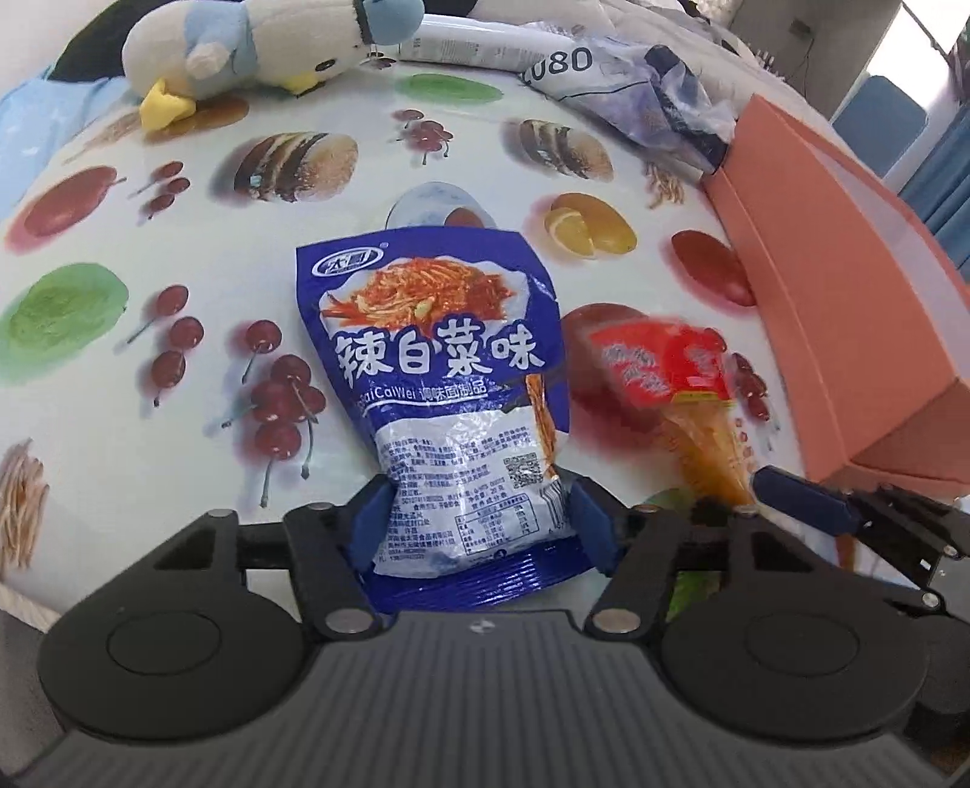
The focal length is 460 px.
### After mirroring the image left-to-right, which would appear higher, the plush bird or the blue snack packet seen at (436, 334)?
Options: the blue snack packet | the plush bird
the plush bird

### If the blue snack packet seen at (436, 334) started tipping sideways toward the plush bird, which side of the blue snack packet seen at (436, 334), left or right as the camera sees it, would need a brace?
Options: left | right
left

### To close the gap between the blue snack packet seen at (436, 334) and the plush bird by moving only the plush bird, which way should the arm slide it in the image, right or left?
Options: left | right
right

